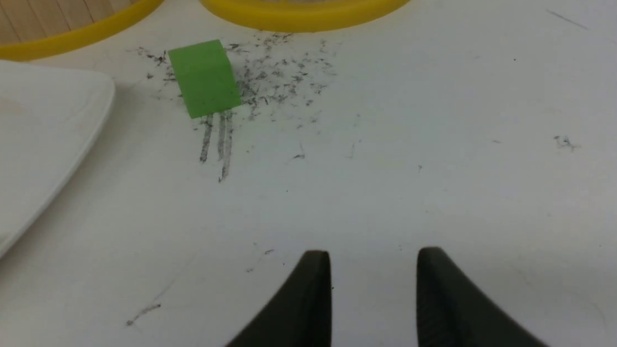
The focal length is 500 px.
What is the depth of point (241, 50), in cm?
39.6
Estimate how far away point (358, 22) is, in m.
0.418
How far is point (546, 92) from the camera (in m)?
0.345
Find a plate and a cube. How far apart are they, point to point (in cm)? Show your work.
Plate: pixel (36, 131), depth ≈ 32.5 cm
Cube: pixel (205, 78), depth ≈ 32.5 cm
Gap across the image ≈ 11.4 cm
Depth gap = 32.5 - 32.5 = 0.0 cm
Total distance = √(gap across the image² + depth gap²) = √(11.4² + 0.0²) = 11.4 cm
